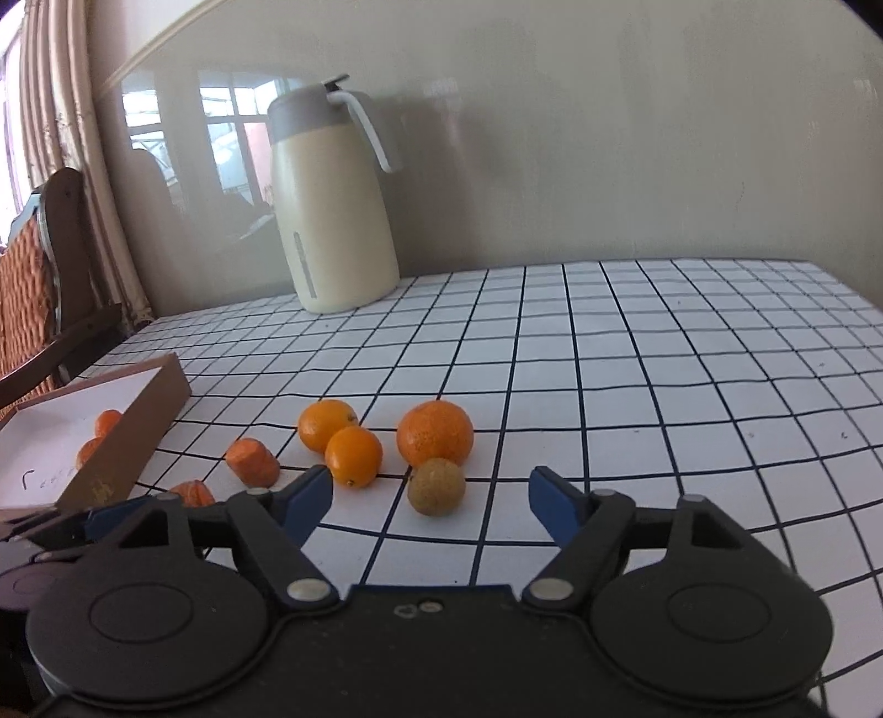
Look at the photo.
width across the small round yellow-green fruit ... 26 millimetres
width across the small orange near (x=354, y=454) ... 30 millimetres
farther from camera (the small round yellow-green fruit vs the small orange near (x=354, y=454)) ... the small orange
